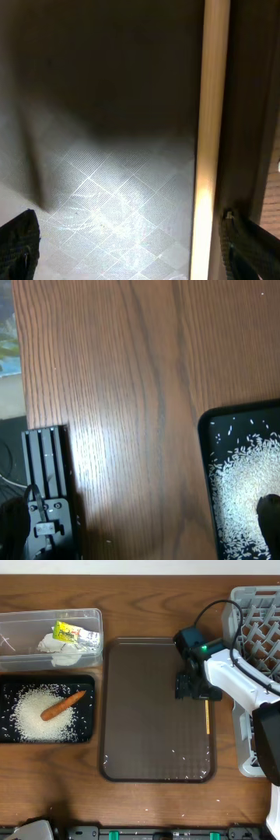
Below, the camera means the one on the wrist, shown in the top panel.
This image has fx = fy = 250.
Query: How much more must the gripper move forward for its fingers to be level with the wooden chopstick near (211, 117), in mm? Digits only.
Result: 13
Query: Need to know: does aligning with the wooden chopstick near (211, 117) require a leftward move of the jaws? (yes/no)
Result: no
